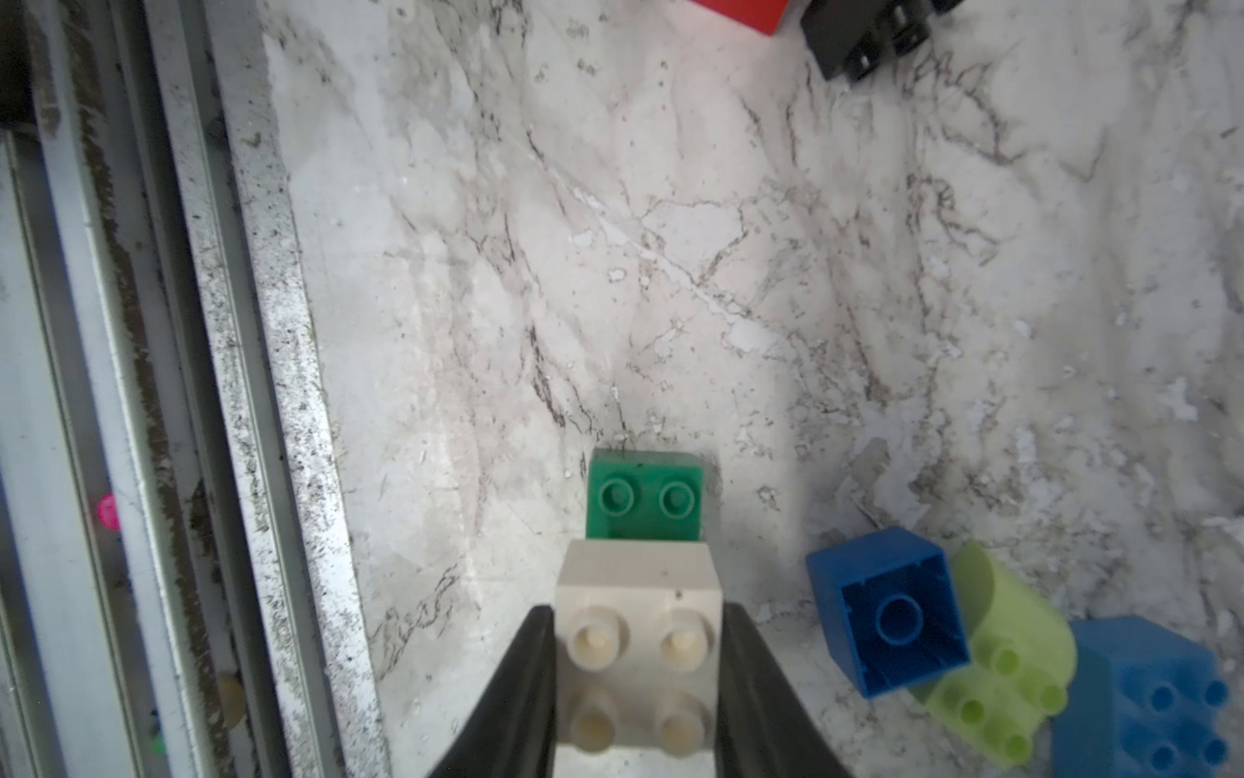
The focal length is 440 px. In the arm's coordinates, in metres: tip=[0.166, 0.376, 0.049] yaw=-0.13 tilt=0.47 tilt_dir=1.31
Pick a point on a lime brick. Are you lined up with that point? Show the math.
Lime brick: at (995, 698)
Spot straight below the gripper: (627, 635)
Gap right in the image ≈ 0.105 m
Gap up in the image ≈ -0.032 m
Image right, in the arm's axes = (cos(yaw), sin(yaw)) = (cos(-0.13), sin(-0.13)) = (0.992, -0.130)
Image up, in the arm's axes = (-sin(yaw), cos(yaw)) = (0.130, 0.992)
Move = gap right × image right + gap up × image up = 0.105 × (0.992, -0.130) + (-0.032) × (0.130, 0.992) = (0.100, -0.045) m
New position = tip + move = (0.166, 0.376) + (0.100, -0.045) = (0.266, 0.331) m
Distance to move = √(0.100² + (-0.045)²) = 0.110 m
Lined up (within 0.02 m)? 0.110 ≥ 0.02, so no
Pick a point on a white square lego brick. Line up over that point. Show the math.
White square lego brick: at (637, 601)
Spot straight below the gripper: (627, 635)
Gap right in the image ≈ 0.000 m
Gap up in the image ≈ 0.013 m
Image right, in the arm's axes = (cos(yaw), sin(yaw)) = (cos(-0.13), sin(-0.13)) = (0.992, -0.130)
Image up, in the arm's axes = (-sin(yaw), cos(yaw)) = (0.130, 0.992)
Move = gap right × image right + gap up × image up = 0.000 × (0.992, -0.130) + 0.013 × (0.130, 0.992) = (0.002, 0.013) m
New position = tip + move = (0.166, 0.376) + (0.002, 0.013) = (0.168, 0.389) m
Distance to move = √(0.002² + 0.013²) = 0.013 m
Already lined up (within 0.02 m)? 0.013 < 0.02, so yes
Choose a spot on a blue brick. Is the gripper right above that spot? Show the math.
Blue brick: at (883, 590)
Spot straight below the gripper: (627, 635)
Gap right in the image ≈ 0.074 m
Gap up in the image ≈ -0.003 m
Image right, in the arm's axes = (cos(yaw), sin(yaw)) = (cos(-0.13), sin(-0.13)) = (0.992, -0.130)
Image up, in the arm's axes = (-sin(yaw), cos(yaw)) = (0.130, 0.992)
Move = gap right × image right + gap up × image up = 0.074 × (0.992, -0.130) + (-0.003) × (0.130, 0.992) = (0.073, -0.013) m
New position = tip + move = (0.166, 0.376) + (0.073, -0.013) = (0.239, 0.363) m
Distance to move = √(0.073² + (-0.013)²) = 0.074 m
Lined up (within 0.02 m)? 0.074 ≥ 0.02, so no
